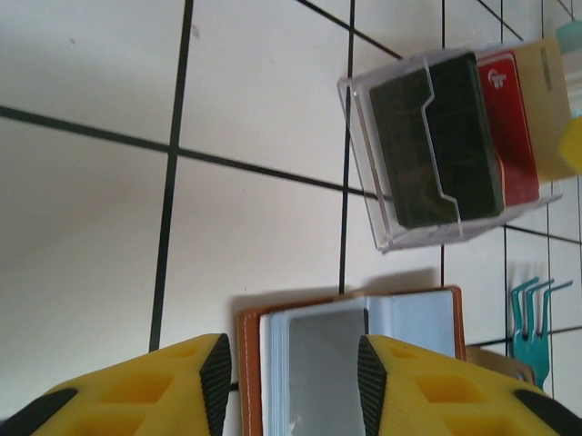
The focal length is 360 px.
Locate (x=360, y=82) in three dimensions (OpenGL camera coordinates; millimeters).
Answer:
(44, 85, -220)

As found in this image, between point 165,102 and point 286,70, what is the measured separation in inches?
2.73

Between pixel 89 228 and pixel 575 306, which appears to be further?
pixel 575 306

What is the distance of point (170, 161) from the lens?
0.490ft

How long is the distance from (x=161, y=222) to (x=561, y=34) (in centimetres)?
48.4

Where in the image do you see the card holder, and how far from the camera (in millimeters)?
[247,364], 153 millimeters

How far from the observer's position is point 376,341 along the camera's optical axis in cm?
8.4

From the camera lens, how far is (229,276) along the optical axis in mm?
161

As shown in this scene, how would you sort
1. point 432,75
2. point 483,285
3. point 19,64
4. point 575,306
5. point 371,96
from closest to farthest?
point 19,64 < point 432,75 < point 371,96 < point 483,285 < point 575,306

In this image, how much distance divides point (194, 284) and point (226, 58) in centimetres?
10.5

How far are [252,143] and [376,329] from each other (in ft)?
0.39

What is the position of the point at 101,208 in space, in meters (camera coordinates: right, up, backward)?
(-0.070, 0.004, -0.133)

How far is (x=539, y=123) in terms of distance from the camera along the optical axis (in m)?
0.22

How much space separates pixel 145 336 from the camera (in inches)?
5.47

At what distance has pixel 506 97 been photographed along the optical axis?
0.675 feet

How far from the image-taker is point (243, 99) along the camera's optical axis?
0.562 ft

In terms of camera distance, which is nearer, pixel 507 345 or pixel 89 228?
pixel 89 228

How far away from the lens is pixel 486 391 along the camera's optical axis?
2.46 inches
